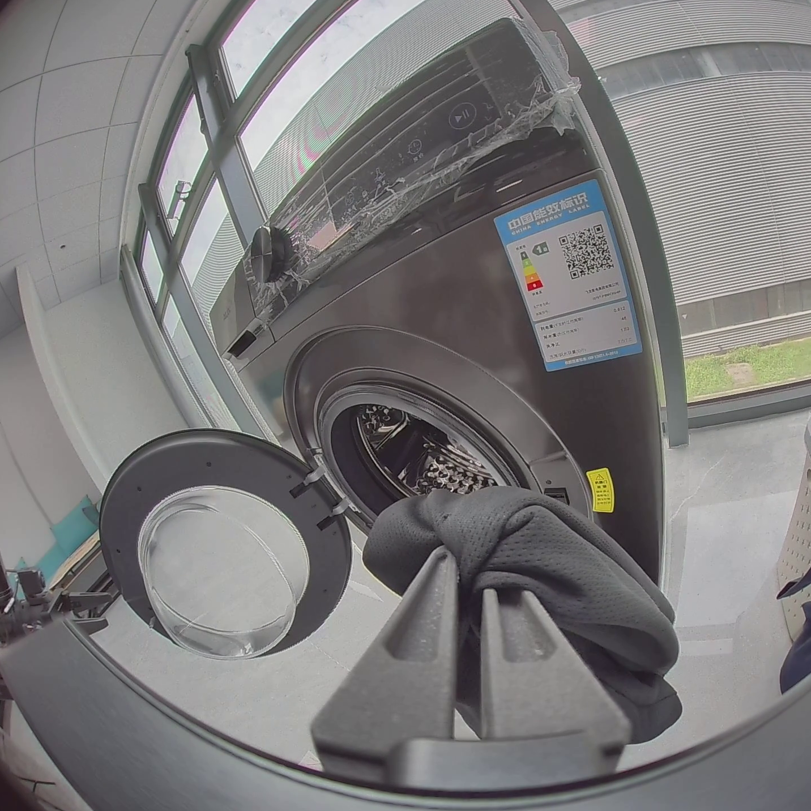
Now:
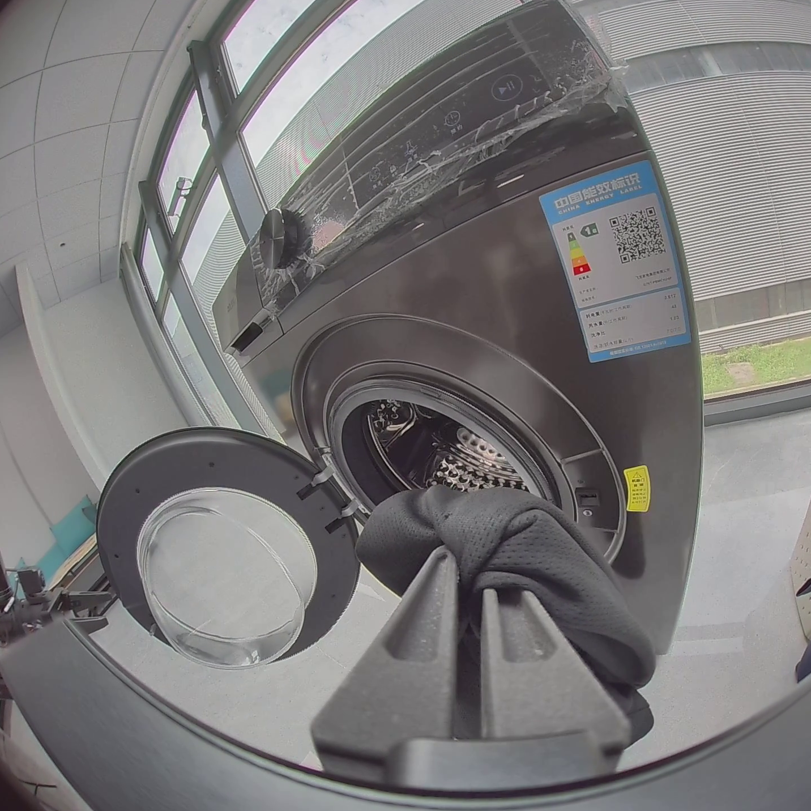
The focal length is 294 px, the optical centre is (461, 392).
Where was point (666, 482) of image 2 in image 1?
[627, 484]
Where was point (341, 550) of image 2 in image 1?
[332, 547]
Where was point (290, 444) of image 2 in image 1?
[285, 445]
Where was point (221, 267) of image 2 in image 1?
[220, 271]
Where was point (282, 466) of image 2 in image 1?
[276, 466]
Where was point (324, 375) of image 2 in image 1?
[313, 380]
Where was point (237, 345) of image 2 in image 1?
[233, 351]
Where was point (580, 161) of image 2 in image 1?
[531, 184]
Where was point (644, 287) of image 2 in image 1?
[595, 301]
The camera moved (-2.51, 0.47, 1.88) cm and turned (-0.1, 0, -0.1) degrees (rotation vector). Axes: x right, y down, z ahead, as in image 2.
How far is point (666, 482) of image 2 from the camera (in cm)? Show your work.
In image 1: (627, 484)
Lens distortion: too large to triangulate
Estimated depth ≈ 20.4 cm
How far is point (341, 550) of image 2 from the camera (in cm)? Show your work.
In image 1: (332, 547)
Lens distortion: too large to triangulate
Estimated depth ≈ 44.4 cm
